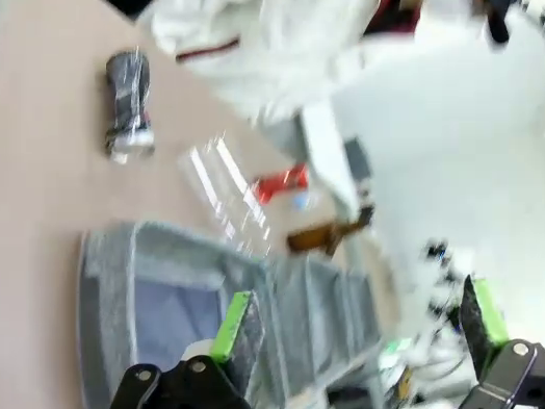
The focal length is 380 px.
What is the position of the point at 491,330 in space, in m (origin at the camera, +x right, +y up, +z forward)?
(0.064, -0.038, 0.094)

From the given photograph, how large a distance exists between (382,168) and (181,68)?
334.7 cm

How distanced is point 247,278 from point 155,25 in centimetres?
58.2

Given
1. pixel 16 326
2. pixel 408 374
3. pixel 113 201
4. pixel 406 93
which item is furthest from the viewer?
pixel 406 93

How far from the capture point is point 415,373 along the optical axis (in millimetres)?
2044

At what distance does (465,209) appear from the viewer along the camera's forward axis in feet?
10.618

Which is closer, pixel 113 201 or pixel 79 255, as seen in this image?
pixel 79 255

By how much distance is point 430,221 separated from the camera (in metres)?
3.400

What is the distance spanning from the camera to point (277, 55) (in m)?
0.799

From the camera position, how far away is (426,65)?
229.6cm

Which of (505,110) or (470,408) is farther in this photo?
(505,110)

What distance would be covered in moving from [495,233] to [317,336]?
2.983 m

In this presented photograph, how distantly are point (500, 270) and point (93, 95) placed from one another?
137.25 inches

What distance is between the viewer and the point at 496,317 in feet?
0.325

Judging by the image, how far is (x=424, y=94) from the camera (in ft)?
8.557

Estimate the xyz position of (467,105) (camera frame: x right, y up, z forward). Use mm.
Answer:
(1641, 830, 2814)

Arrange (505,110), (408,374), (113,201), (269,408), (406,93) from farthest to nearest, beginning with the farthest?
(505,110) → (406,93) → (408,374) → (269,408) → (113,201)

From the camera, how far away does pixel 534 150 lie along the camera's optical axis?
9.795 feet

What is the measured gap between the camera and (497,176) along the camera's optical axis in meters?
3.131

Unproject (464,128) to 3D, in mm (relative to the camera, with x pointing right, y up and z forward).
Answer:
(1790, 705, 3163)

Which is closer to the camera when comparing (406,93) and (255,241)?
(255,241)

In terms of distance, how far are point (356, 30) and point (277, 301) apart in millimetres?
616

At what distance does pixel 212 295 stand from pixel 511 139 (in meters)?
3.611
